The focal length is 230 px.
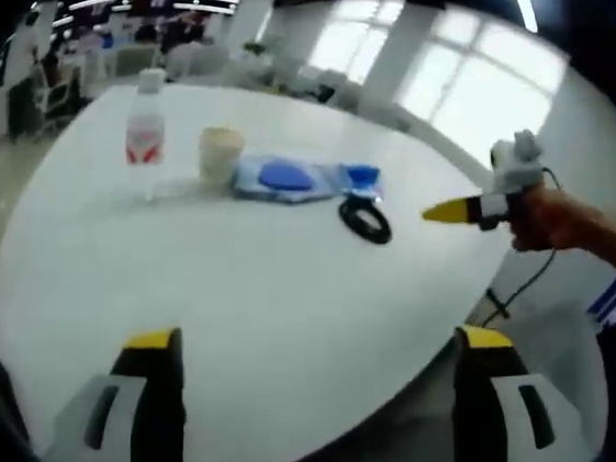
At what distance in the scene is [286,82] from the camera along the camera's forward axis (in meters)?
2.584

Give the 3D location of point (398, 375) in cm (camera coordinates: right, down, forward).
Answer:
(10.3, 16.7, 21.7)

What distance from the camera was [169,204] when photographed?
0.924ft

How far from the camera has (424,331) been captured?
280 millimetres

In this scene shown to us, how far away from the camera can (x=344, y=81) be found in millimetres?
2548

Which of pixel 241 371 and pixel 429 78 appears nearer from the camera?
pixel 241 371

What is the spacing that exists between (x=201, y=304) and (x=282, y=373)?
10.3 cm

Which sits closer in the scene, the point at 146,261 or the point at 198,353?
the point at 198,353

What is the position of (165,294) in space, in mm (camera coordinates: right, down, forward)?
(-143, 62, 196)

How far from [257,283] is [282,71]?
3145mm

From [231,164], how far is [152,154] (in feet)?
0.400

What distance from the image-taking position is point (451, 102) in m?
1.909

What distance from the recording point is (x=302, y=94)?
2.490 metres

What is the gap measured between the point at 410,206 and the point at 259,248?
438 mm

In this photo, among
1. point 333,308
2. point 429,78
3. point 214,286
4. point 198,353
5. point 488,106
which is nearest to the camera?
point 198,353

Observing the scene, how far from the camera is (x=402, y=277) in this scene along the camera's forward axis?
1.152ft

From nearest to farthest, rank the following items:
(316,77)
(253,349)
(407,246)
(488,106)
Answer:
(253,349), (407,246), (488,106), (316,77)

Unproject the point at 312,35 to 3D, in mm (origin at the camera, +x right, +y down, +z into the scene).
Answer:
(46, -3857, 3409)

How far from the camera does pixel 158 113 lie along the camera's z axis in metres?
0.207

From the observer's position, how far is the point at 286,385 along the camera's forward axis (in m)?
0.178

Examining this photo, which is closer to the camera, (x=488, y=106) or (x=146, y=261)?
(x=146, y=261)

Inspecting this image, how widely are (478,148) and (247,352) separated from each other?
2581mm

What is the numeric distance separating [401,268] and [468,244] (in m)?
0.366
